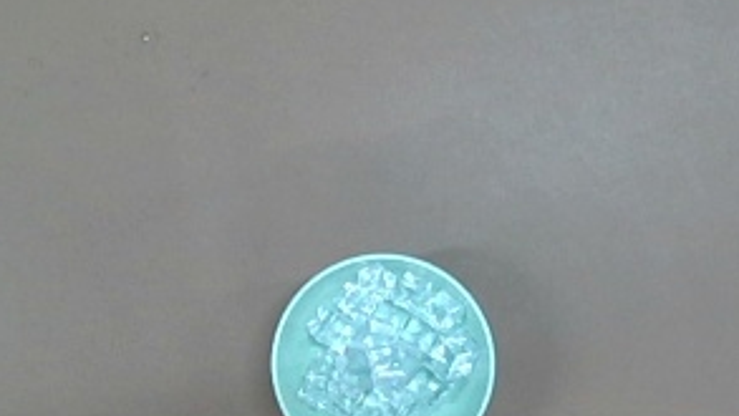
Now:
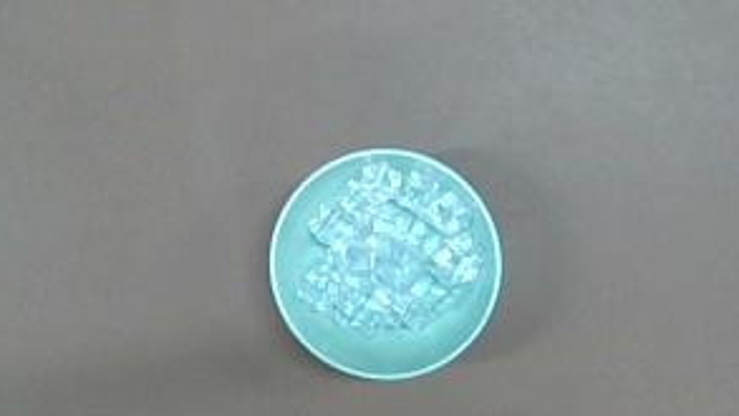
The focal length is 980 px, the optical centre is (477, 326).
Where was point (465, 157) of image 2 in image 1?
[456, 256]
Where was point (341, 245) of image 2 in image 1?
[340, 345]
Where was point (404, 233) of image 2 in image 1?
[400, 331]
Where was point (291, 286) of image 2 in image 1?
[292, 386]
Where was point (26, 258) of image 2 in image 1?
[33, 365]
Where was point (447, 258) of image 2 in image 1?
[442, 354]
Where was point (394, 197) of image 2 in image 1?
[390, 298]
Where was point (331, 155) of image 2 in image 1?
[328, 260]
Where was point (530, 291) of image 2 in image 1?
[523, 381]
